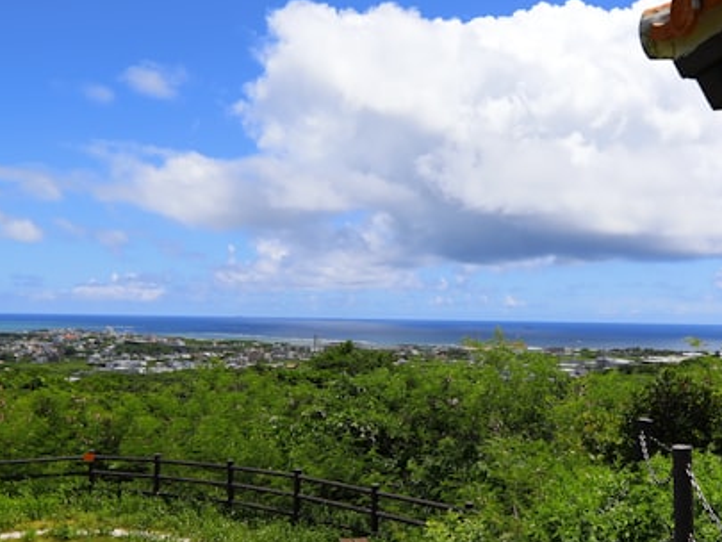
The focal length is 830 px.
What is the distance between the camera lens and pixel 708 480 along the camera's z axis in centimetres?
822

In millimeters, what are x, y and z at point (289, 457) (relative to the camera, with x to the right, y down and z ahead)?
(-1321, 3793, 17000)

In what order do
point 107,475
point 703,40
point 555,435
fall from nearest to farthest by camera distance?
point 703,40 → point 555,435 → point 107,475

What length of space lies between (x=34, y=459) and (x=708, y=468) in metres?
14.0

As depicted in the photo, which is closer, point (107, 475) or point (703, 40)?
point (703, 40)

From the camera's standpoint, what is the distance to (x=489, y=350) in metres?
16.0

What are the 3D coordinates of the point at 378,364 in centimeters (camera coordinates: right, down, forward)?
(56, 232, 2025)

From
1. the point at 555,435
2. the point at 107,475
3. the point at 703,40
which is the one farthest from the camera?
the point at 107,475

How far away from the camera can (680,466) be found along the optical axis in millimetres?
6019

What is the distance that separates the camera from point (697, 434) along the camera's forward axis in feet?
37.9

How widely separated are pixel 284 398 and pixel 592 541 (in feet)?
40.3

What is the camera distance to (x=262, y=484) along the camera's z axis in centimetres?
1679

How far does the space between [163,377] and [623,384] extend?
1533 centimetres

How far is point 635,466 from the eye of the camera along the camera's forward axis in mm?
10145

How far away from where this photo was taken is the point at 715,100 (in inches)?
113

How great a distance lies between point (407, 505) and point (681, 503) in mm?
9280

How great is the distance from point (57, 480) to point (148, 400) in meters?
2.58

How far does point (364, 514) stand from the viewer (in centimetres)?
1491

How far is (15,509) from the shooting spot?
55.1 feet

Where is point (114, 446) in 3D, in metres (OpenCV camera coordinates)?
(-5.21, 3.89, 18.99)

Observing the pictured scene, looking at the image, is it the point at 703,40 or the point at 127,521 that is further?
the point at 127,521

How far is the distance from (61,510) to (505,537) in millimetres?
10699
